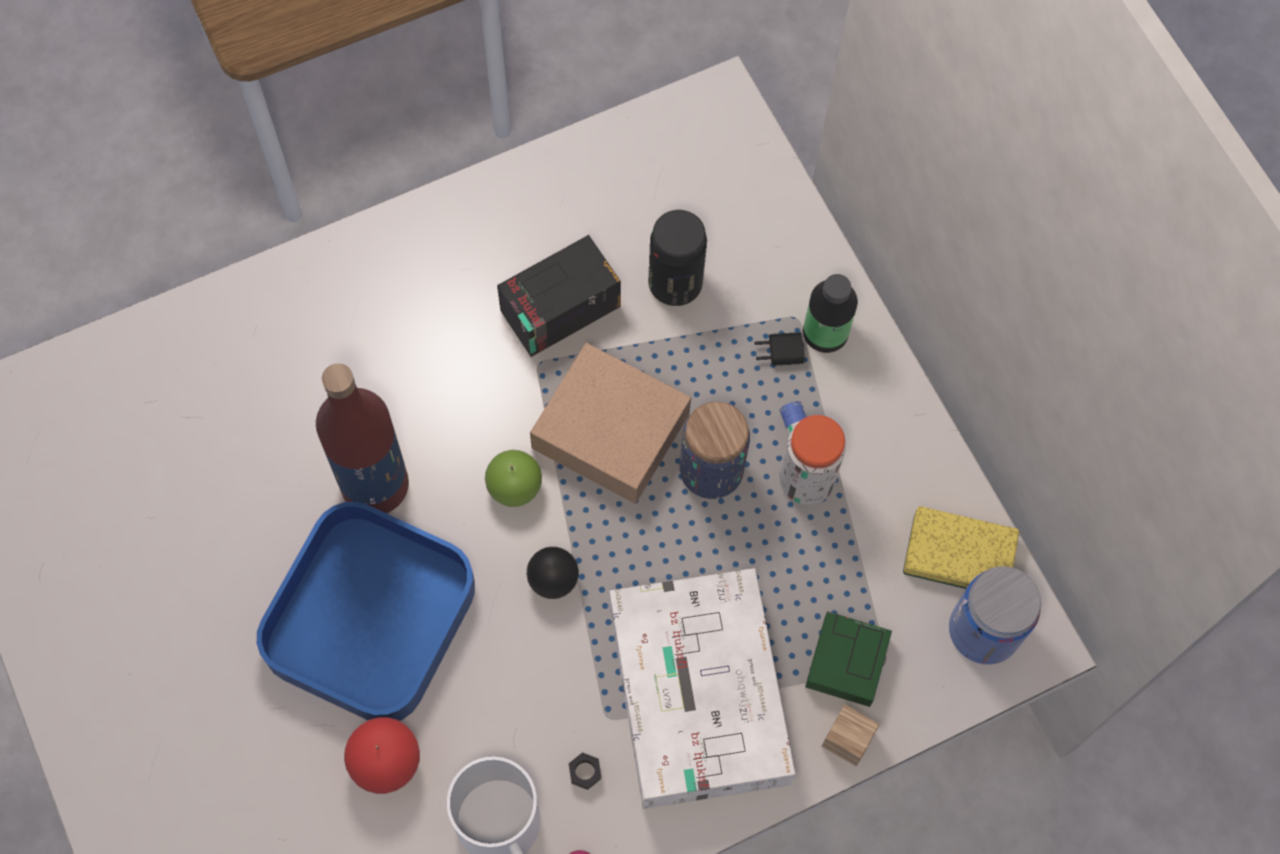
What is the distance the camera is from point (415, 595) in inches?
78.33

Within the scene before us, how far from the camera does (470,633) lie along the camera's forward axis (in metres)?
1.978

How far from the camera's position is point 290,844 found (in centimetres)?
189.3

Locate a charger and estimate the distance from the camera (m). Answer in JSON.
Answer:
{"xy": [784, 349], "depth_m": 2.084}

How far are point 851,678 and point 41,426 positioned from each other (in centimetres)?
94.1

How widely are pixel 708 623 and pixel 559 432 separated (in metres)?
0.270

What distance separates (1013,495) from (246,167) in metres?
1.426

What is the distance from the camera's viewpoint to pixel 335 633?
1.973 metres

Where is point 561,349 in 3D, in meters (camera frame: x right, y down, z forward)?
(-0.090, -0.089, 2.102)

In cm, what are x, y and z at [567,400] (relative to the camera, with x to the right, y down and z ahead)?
(-8.0, -2.9, 202.4)

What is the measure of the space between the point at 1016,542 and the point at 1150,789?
913 mm

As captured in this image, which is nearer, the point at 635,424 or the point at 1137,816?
the point at 635,424

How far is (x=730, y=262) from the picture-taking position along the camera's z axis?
2146 mm

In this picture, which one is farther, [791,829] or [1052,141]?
[791,829]

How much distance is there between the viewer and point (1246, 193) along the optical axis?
1614mm

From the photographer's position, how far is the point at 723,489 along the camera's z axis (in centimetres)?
200.8

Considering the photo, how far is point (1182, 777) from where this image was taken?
274.0 cm
